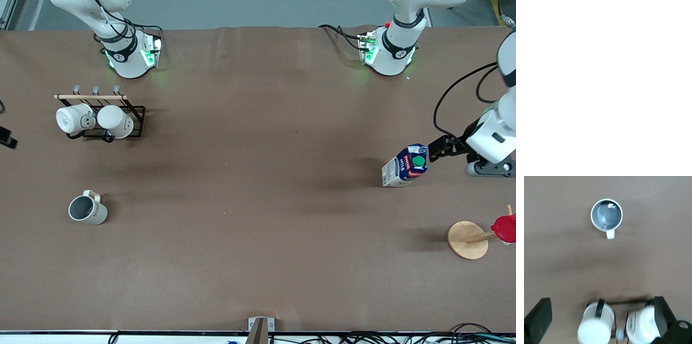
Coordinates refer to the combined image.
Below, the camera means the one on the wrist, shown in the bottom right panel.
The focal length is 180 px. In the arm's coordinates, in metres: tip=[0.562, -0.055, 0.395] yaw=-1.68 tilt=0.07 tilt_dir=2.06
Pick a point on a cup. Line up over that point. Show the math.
Cup: at (606, 215)
Going straight down, the gripper lands at: (617, 235)
Gap right in the image: about -0.031 m
Gap up in the image: about 0.065 m
Image right, in the arm's axes = (cos(yaw), sin(yaw)) = (cos(-1.68), sin(-1.68)) = (-0.109, -0.994)
Image up, in the arm's axes = (-sin(yaw), cos(yaw)) = (0.994, -0.109)
Move = gap right * image right + gap up * image up = -0.031 * (-0.109, -0.994) + 0.065 * (0.994, -0.109) = (0.068, 0.024) m
Goal = tip + move = (0.562, -0.055) + (0.068, 0.024) = (0.630, -0.031) m
Length of the move = sqrt(0.068^2 + 0.024^2) = 0.072 m
Already lined up (within 0.02 m)? 0.072 >= 0.02, so no
